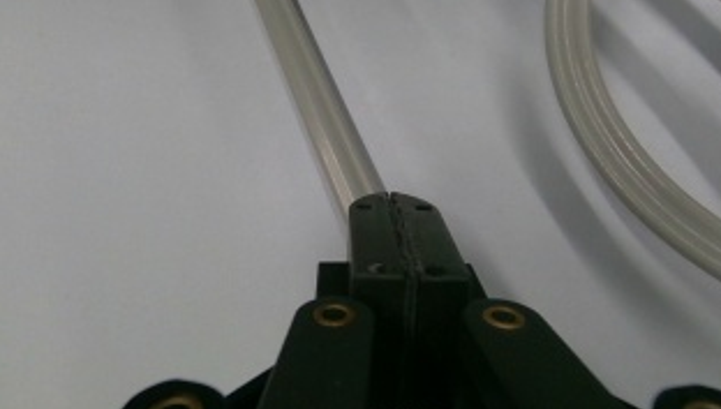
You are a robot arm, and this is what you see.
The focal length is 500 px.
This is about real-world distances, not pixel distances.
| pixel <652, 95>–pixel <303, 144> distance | 10.1cm |
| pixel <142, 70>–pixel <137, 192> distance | 4.8cm |
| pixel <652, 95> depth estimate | 14.6cm |
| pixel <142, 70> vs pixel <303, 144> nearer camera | pixel <303, 144> |
